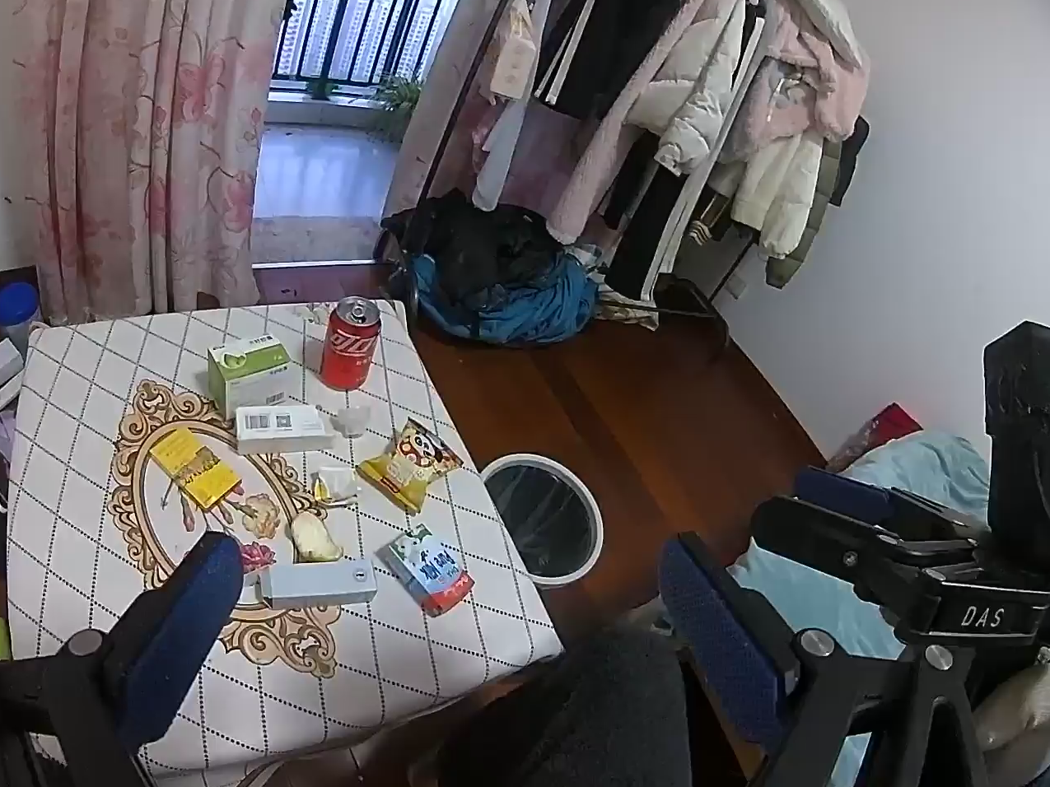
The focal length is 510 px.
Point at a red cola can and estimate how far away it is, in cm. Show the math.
Pixel: (351, 343)
Endpoints: (325, 338), (376, 349)
Size in pixels = sqrt((376 - 325)^2 + (349 - 338)^2) = 52 px
Real size ≈ 6.3 cm
Distance = focal length * real size / size in pixels = 510 * 6.3 / 52 = 61.8 cm
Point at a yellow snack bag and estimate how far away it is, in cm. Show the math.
Pixel: (411, 464)
Endpoints: (385, 493), (437, 435)
Size in pixels = sqrt((437 - 385)^2 + (493 - 435)^2) = 78 px
Real size ≈ 9.3 cm
Distance = focal length * real size / size in pixels = 510 * 9.3 / 78 = 60.8 cm
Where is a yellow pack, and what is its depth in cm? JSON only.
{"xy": [194, 467], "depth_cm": 49.1}
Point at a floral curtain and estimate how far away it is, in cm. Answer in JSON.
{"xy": [139, 76], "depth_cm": 71.9}
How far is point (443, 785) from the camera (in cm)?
56.1
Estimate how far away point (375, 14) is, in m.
2.12
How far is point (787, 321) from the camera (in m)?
1.74
